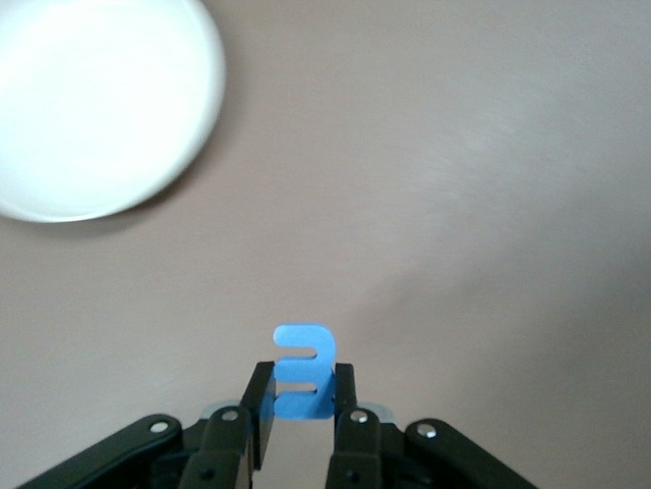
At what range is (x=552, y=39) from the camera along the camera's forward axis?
0.292 metres

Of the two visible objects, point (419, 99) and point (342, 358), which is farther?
point (419, 99)

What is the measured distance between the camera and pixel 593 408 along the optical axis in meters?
0.255

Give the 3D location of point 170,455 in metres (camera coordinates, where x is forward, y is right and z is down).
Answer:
(0.105, -0.043, 0.056)

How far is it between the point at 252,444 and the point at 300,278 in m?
0.156

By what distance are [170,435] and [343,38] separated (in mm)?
288

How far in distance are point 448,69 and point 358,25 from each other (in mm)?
76

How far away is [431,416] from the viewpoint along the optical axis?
0.258 m

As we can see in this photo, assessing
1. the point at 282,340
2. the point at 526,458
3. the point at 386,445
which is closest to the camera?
the point at 386,445

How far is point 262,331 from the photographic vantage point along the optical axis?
268 mm

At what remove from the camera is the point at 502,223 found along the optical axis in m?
0.274

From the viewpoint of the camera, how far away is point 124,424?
10.33 inches

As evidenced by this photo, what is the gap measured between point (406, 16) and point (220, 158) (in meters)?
0.177

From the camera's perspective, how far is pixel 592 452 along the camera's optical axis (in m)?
0.251

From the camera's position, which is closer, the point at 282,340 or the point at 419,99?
the point at 282,340

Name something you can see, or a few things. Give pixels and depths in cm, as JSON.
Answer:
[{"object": "cream-white plate", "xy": [93, 101], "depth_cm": 29.0}]

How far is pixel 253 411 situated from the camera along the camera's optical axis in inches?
4.91

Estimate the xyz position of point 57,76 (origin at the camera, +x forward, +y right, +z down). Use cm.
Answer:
(29.4, -20.4, -12.9)
